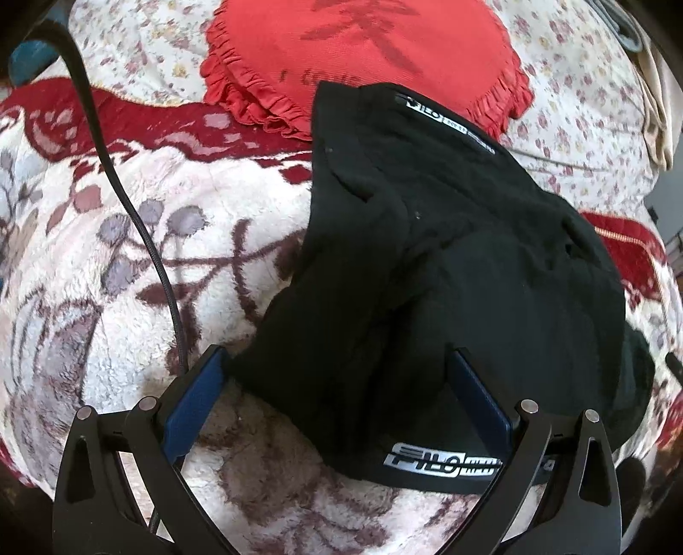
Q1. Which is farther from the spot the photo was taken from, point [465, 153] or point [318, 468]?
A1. Of point [465, 153] and point [318, 468], the more distant from the viewpoint is point [465, 153].

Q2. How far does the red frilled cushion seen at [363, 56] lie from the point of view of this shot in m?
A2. In camera coordinates, the red frilled cushion seen at [363, 56] has a depth of 0.176 meters.

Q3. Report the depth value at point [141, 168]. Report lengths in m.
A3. As far as I can tell, point [141, 168] is 0.146 meters from the camera.

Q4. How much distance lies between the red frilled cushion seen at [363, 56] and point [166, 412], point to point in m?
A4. From the red frilled cushion seen at [363, 56] to point [166, 412] it is 0.282 meters.

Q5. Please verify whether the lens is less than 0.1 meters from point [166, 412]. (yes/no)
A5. yes

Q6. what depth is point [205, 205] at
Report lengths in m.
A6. Point [205, 205] lies at roughly 0.146 meters from the camera.

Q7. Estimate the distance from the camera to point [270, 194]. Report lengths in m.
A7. Point [270, 194] has a depth from the camera of 0.161 meters.

